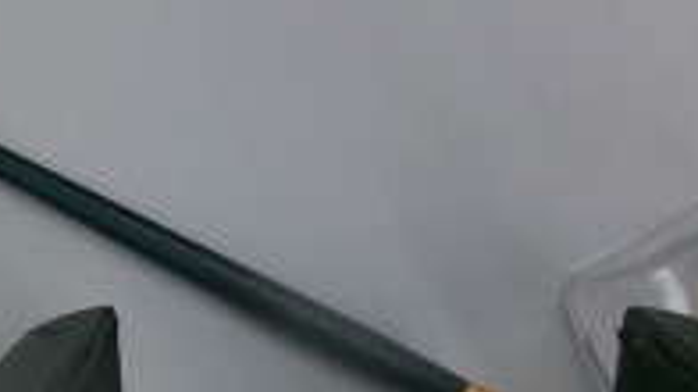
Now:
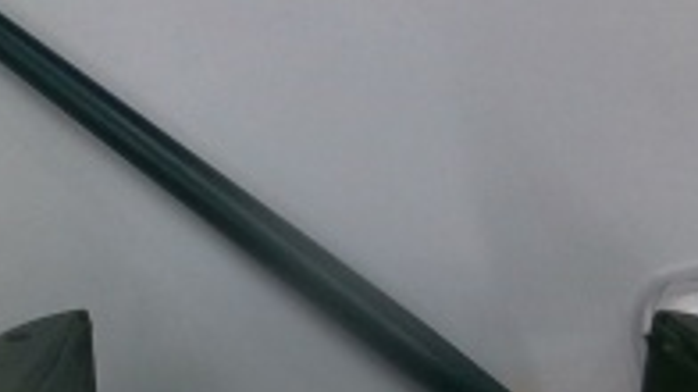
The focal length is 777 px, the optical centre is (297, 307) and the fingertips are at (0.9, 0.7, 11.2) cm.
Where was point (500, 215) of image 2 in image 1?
[430, 241]
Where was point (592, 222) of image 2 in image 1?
[507, 235]
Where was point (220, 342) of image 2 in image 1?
[217, 379]
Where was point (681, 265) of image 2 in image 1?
[590, 259]
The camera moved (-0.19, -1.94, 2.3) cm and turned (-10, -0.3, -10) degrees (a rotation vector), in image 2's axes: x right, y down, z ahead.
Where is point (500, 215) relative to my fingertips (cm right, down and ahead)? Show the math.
Match in image 1: (430, 241)
Lens distortion: small
Without the rotation = (430, 241) rotated by (10, 0.3, 10) degrees = (460, 127)
Disparity in y = 127 - 215 = -88 px
Pixels from centre = 127 - 307 = -180 px
Depth = (focal length * move down - pixels from centre * move ahead) / disparity = (777 * (-1.94) - (-180) * 2.3) / (-88) = (-1507.38 - (-414)) / (-88) = -1093.38 / (-88) = 12.4 cm
Right of the camera = (x - centre x) * depth / focal length = (500 - 297) * 12.4 / 777 = 3.2 cm
Down from the camera = (y - centre y) * depth / focal length = (215 - 307) * 12.4 / 777 = -1.5 cm
Offset = (right, down, depth) - fingertips = (3.2, -1.5, 12.4) - (0.9, 0.7, 11.2) = (2.3, -2.2, 1.2) cm
If I closed now, would that point be between the fingertips? no
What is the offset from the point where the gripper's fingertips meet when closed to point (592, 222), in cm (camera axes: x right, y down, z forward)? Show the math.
Match in image 1: (507, 235)
Lens distortion: small
Without the rotation = (507, 235) rotated by (10, 0.3, 10) degrees = (539, 135)
Disparity in y = 135 - 222 = -87 px
Pixels from centre = 135 - 307 = -172 px
Depth = (focal length * move down - pixels from centre * move ahead) / disparity = (777 * (-1.94) - (-172) * 2.3) / (-87) = (-1507.38 - (-395.6)) / (-87) = -1111.78 / (-87) = 12.8 cm
Right of the camera = (x - centre x) * depth / focal length = (592 - 297) * 12.8 / 777 = 4.9 cm
Down from the camera = (y - centre y) * depth / focal length = (222 - 307) * 12.8 / 777 = -1.4 cm
Offset = (right, down, depth) - fingertips = (4.9, -1.4, 12.8) - (0.9, 0.7, 11.2) = (4.0, -2.1, 1.6) cm
If I closed now, would that point be between the fingertips? no
